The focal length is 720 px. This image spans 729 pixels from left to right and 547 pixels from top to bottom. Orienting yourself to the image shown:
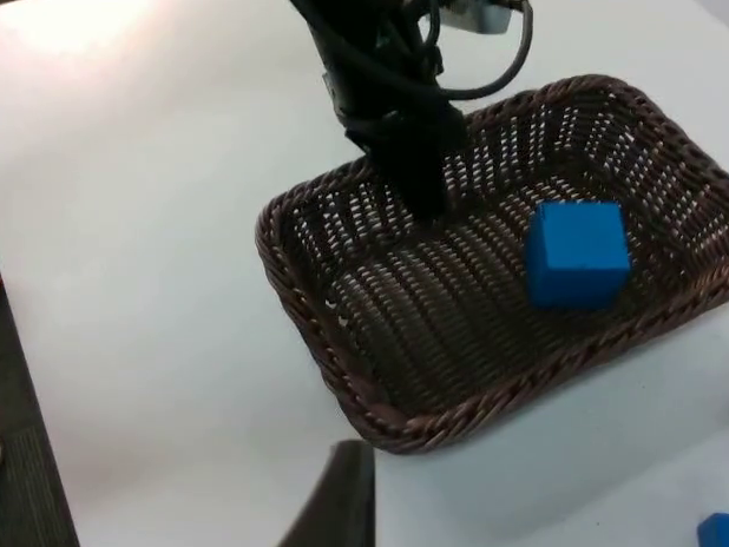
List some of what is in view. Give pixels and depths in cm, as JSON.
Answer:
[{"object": "large blue block", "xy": [578, 256], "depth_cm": 46.7}]

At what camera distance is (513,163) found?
55.5cm

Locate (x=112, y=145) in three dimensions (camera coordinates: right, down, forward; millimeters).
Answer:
(-209, -106, 605)

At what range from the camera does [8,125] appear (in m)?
0.613

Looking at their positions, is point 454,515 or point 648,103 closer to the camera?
point 454,515

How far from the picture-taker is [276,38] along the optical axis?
0.695 metres

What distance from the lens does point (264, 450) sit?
1.490 feet

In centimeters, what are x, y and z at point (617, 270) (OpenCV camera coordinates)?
(16.2, -0.2, 46.3)

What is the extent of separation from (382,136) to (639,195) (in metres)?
0.218

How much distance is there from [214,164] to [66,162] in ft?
0.388

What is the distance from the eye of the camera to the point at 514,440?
0.465m

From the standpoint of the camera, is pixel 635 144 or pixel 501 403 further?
pixel 635 144

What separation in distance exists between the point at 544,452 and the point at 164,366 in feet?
0.845

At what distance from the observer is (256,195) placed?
579 mm

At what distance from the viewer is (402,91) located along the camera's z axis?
412 millimetres

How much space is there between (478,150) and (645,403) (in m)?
0.210

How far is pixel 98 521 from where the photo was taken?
0.425 metres
